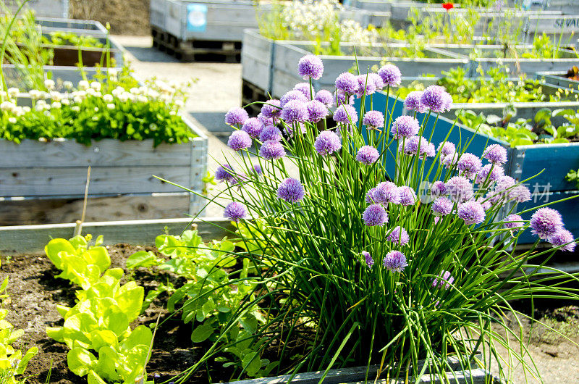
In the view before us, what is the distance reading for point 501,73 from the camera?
172 inches

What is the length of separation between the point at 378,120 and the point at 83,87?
2137 millimetres

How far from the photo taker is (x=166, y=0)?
895 cm

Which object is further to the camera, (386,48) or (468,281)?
(386,48)

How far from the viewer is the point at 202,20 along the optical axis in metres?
8.48

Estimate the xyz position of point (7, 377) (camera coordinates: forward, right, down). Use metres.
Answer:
(1.51, -0.74, 0.49)

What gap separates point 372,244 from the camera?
1.46 m

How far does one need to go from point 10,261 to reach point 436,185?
1604 millimetres

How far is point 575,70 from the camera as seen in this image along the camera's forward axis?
4535mm

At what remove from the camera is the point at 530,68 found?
5.27 meters

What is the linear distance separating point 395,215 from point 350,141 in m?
0.28

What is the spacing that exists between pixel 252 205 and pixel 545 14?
8.80 meters

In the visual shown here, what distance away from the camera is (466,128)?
292cm

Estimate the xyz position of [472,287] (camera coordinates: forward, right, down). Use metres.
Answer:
(1.61, 0.51, 0.27)

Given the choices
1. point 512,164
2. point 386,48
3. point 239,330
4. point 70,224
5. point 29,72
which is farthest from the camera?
point 386,48

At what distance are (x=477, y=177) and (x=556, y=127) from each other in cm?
232

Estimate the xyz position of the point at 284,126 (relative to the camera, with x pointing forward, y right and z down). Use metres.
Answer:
(1.89, -0.02, -0.22)

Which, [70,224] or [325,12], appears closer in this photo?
[70,224]

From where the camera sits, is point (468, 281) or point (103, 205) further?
point (103, 205)

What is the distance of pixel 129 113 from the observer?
10.0 feet

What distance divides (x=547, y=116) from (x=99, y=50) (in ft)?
11.3

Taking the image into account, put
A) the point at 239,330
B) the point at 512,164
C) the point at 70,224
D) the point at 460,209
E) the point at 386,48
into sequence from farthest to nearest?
the point at 386,48 > the point at 512,164 > the point at 70,224 > the point at 239,330 > the point at 460,209

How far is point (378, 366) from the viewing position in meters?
1.61
